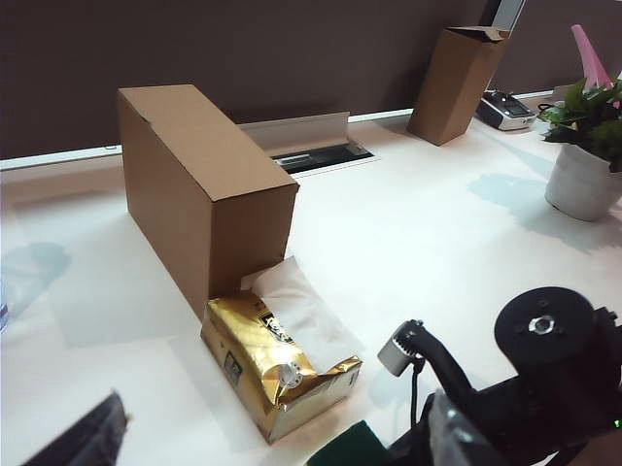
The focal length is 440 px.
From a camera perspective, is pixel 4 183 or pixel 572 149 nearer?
pixel 4 183

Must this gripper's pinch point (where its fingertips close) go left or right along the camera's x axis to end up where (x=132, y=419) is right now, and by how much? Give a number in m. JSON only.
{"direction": "left", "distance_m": 0.153}

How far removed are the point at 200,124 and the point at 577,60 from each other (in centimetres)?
166.3

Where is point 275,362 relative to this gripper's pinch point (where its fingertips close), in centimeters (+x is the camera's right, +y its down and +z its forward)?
(-2.9, 7.5, 29.5)

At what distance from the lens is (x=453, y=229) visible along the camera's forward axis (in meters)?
0.757

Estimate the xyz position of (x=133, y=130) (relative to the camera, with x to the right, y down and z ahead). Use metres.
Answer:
(-0.205, -0.115, 0.490)

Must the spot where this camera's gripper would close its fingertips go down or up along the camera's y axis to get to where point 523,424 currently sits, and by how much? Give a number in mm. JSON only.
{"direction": "down", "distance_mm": 94}

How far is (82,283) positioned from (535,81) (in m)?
1.553

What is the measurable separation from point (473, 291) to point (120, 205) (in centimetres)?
51.0

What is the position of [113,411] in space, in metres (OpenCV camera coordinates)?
(-0.041, 0.035, 0.089)

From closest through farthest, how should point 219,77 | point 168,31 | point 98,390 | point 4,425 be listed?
point 4,425
point 98,390
point 168,31
point 219,77

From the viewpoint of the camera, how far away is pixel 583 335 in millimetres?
267

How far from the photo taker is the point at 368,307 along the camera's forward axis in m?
0.559

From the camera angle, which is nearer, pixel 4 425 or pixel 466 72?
pixel 4 425

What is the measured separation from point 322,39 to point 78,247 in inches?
21.84

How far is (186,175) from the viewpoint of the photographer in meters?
0.404

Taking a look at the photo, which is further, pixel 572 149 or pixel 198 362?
pixel 572 149

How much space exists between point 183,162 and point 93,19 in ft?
1.008

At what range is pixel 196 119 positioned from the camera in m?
0.479

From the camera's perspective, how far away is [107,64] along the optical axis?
0.611 m

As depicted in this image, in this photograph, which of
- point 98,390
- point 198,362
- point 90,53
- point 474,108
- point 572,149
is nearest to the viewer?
point 98,390

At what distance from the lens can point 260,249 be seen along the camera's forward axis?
1.469 feet

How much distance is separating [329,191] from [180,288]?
342 mm

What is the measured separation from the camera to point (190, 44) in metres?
0.666

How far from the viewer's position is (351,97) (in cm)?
96.7

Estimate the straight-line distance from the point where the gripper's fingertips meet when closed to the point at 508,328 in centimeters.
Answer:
25.1

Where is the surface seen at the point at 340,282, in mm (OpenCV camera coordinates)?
(28, 65, 583)
